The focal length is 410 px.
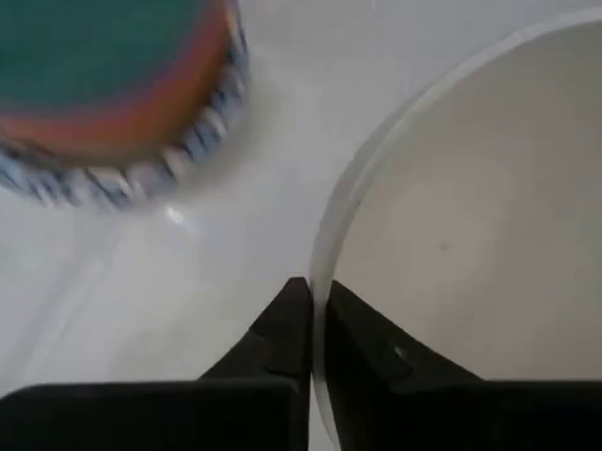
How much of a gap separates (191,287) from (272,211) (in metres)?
0.079

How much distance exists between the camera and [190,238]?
0.281 metres

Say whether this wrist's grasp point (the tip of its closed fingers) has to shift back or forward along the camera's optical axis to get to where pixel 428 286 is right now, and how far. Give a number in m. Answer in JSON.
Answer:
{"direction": "forward", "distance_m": 0.024}

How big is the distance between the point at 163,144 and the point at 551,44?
192mm

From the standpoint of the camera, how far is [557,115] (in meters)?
0.123

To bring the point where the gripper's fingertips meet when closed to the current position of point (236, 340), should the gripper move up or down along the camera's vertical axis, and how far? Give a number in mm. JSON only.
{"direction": "down", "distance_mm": 61}

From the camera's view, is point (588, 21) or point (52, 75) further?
point (52, 75)

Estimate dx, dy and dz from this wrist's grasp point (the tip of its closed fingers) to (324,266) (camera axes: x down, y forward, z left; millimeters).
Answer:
(-10, -11, -2)

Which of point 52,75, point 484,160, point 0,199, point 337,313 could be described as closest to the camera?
point 337,313

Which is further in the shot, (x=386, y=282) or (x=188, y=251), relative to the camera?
(x=188, y=251)

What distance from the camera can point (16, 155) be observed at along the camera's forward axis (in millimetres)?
213

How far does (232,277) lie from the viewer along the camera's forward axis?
0.284 m

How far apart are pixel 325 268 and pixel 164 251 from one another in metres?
0.207

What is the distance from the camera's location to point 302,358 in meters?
0.066

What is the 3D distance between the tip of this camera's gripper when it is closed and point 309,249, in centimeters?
18.1

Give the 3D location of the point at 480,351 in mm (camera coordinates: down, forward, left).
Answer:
(43, 141, -61)

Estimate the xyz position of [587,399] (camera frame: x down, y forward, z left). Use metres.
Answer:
(0.015, 0.036, -0.025)

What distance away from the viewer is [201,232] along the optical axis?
0.282 m

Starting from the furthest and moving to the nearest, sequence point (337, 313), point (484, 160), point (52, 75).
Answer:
point (52, 75) > point (484, 160) > point (337, 313)

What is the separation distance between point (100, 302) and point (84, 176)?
0.096 m

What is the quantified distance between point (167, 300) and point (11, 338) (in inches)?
4.28

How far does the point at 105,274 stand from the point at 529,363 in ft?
0.822

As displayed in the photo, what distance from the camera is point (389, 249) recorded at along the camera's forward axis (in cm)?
12.3

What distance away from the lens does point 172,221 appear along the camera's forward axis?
10.99 inches

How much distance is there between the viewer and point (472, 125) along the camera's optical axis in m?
0.117

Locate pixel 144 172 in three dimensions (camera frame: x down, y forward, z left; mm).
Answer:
(-31, 234, 92)

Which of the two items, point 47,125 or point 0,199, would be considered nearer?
point 47,125
